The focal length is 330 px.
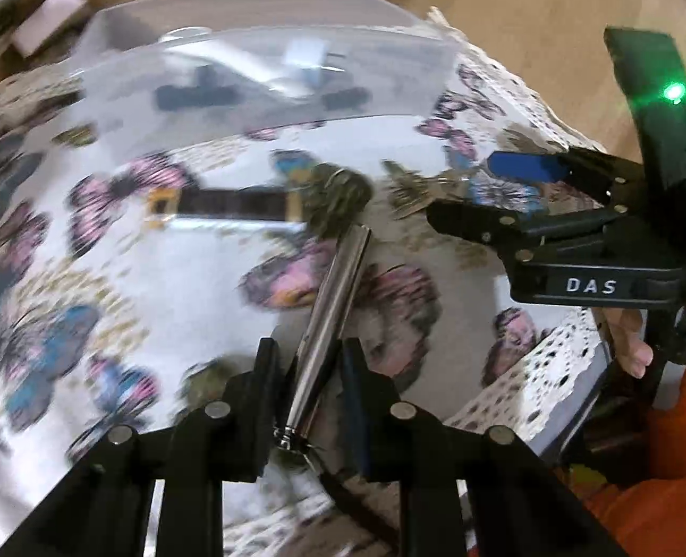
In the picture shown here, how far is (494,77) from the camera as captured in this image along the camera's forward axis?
313mm

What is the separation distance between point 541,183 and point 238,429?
27.5cm

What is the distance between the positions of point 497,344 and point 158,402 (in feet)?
0.507

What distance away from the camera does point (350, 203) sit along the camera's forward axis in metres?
0.153

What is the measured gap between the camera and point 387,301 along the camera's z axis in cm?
14.8

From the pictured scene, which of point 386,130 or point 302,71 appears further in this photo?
point 386,130

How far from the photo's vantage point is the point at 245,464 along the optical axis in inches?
2.42

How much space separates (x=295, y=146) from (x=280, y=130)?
0.020 metres

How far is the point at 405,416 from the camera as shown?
2.92 inches

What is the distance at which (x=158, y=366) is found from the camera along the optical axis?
10.9cm

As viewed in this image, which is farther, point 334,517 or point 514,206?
point 514,206

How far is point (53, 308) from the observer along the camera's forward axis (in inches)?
4.10

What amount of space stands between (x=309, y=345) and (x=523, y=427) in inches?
4.28

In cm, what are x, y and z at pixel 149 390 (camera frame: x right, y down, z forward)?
(-7.3, 4.4, 10.4)

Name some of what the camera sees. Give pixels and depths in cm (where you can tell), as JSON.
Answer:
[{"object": "clear plastic bin", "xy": [257, 78]}, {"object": "shiny metal cylinder", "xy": [335, 317], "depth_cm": 13.0}]

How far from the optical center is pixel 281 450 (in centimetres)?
10.6

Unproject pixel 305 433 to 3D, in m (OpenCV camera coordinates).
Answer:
(-0.012, 0.056, 0.107)

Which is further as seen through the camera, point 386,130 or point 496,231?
point 386,130
